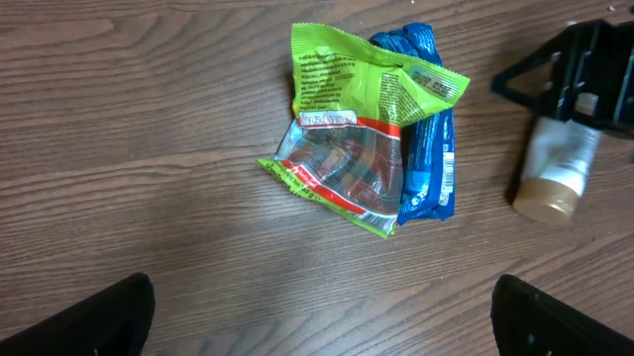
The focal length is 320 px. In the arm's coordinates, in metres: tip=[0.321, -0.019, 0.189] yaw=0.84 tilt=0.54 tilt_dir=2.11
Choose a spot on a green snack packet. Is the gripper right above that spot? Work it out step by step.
Green snack packet: pixel (370, 89)
Where the gripper would land: (278, 227)
Offset right in the picture ≈ 0.066 m
Offset up in the picture ≈ 0.111 m
Picture right, in the arm's axes = (cos(yaw), sin(yaw)) = (cos(0.84), sin(0.84)) = (0.667, 0.745)
Picture up, in the arm's axes = (-sin(yaw), cos(yaw)) = (-0.745, 0.667)
Move = offset right · picture right + offset up · picture up = 0.066 · (0.667, 0.745) + 0.111 · (-0.745, 0.667) = (-0.039, 0.123) m
Target = tip + move = (0.321, -0.019) + (-0.039, 0.123) = (0.282, 0.104) m
Distance to move = √((-0.039)² + 0.123²) = 0.129 m
Lined up (within 0.02 m)? 0.129 ≥ 0.02, so no
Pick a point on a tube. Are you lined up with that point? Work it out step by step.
Tube: pixel (565, 141)
Where the gripper would land: (278, 227)
Offset right in the picture ≈ 0.268 m
Offset up in the picture ≈ 0.083 m
Picture right, in the arm's axes = (cos(yaw), sin(yaw)) = (cos(0.84), sin(0.84)) = (0.667, 0.745)
Picture up, in the arm's axes = (-sin(yaw), cos(yaw)) = (-0.745, 0.667)
Move = offset right · picture right + offset up · picture up = 0.268 · (0.667, 0.745) + 0.083 · (-0.745, 0.667) = (0.117, 0.255) m
Target = tip + move = (0.321, -0.019) + (0.117, 0.255) = (0.438, 0.236) m
Distance to move = √(0.117² + 0.255²) = 0.281 m
Lined up (within 0.02 m)? 0.281 ≥ 0.02, so no
